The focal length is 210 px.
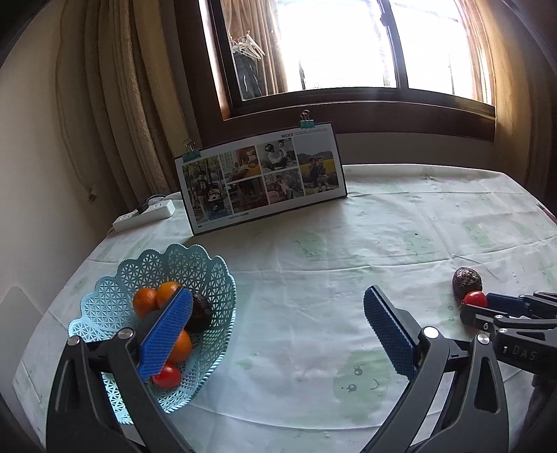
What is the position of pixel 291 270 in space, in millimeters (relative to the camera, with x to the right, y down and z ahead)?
(18, 51, 252)

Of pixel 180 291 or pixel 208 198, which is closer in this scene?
pixel 180 291

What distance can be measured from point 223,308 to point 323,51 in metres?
0.992

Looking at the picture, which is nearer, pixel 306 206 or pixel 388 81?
pixel 306 206

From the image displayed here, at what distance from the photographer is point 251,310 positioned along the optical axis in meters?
0.214

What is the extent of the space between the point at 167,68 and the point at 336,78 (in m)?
0.682

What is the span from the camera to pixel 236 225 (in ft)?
1.214

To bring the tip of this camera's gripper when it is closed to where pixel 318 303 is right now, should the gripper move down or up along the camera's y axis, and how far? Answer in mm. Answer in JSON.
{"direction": "down", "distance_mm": 41}

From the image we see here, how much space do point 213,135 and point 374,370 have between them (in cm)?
84.6

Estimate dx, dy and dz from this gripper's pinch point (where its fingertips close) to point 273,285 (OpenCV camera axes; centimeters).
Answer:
(-0.3, 3.0, 10.7)

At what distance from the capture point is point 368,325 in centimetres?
17.1

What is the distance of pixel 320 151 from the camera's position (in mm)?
361

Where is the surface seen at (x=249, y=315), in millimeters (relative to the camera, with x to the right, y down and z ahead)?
(-28, 90, 208)

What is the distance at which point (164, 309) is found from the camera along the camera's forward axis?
82 millimetres

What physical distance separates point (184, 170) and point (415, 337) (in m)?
0.375

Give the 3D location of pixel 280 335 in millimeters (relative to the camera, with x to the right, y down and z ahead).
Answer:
(4, 100, 183)

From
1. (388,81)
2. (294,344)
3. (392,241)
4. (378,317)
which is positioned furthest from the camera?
(388,81)

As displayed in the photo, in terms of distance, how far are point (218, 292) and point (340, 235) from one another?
182mm

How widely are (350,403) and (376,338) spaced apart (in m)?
0.064

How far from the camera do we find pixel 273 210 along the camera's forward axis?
1.225 feet

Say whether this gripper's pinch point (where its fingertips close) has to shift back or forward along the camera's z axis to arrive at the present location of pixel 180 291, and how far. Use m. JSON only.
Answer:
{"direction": "back", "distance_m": 0.032}

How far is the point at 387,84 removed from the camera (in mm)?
661

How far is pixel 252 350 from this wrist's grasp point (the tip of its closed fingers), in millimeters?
90

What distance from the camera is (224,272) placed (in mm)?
195

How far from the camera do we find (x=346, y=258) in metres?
0.252

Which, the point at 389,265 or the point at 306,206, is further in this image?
the point at 306,206

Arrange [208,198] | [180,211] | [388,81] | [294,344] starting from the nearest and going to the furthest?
[294,344] → [208,198] → [180,211] → [388,81]
